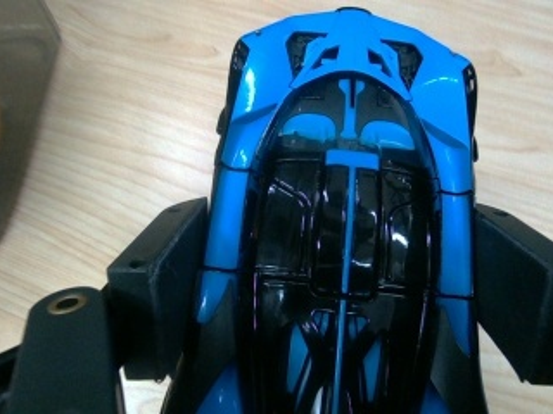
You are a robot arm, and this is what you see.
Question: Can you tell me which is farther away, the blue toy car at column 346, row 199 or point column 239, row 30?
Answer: Point column 239, row 30.

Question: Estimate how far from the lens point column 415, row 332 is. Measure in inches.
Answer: 2.9in.

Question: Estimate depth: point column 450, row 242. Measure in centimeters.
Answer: 7.6cm.

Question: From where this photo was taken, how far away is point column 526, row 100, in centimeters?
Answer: 25.0cm.

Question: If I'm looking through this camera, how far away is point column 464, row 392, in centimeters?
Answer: 6.5cm.

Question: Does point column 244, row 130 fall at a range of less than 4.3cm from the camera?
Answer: No.

